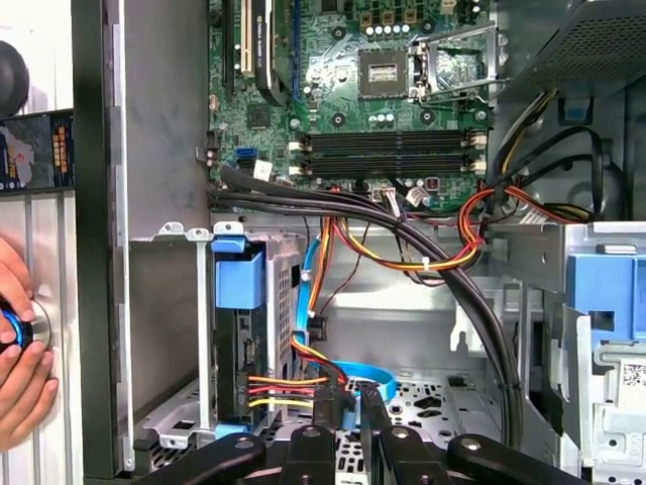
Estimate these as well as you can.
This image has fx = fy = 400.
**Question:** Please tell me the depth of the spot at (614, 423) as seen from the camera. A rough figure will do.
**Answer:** 188 mm

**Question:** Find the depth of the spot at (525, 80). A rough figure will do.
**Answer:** 284 mm

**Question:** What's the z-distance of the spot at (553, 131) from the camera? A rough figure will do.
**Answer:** 327 mm

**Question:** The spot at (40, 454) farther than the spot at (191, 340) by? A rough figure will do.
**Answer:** 89 mm

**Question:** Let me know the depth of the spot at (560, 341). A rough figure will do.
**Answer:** 185 mm

